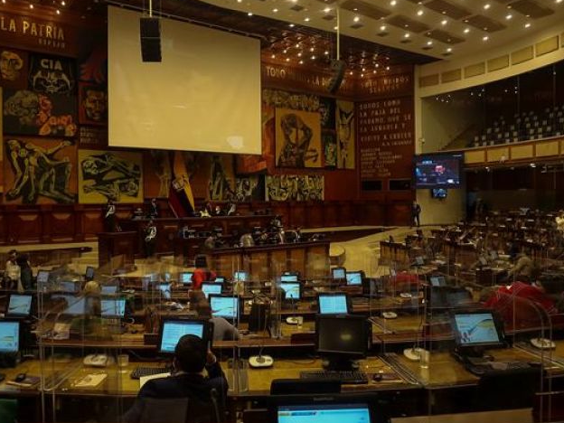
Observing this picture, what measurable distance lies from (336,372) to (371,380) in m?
0.28

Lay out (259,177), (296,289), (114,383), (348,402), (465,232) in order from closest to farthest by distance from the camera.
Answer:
(348,402)
(114,383)
(296,289)
(465,232)
(259,177)

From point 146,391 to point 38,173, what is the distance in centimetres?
1174

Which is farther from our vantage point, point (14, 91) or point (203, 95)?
point (203, 95)

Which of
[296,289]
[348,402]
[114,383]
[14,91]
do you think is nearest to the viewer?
[348,402]

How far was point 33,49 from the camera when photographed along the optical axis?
12477 mm

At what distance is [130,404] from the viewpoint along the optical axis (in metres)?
3.31

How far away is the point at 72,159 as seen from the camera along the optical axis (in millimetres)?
13227

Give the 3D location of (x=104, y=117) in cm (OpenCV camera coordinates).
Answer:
(-540, -286, 1372)

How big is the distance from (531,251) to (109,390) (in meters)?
10.1

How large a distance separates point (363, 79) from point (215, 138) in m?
9.25

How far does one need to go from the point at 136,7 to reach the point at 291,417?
1397cm

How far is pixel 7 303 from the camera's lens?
203 inches

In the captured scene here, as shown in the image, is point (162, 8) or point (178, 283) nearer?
point (178, 283)

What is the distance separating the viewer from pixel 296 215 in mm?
18747

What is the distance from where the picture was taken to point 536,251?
1067 cm

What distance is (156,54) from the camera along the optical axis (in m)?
9.24

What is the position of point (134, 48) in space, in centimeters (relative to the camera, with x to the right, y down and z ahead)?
(-429, -472, 1318)

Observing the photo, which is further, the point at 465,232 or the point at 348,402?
the point at 465,232

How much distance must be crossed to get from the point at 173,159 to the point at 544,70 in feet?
49.8

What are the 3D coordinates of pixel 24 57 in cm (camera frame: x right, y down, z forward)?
(-716, -429, 1238)

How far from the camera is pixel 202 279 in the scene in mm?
7509

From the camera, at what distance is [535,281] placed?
7.32m
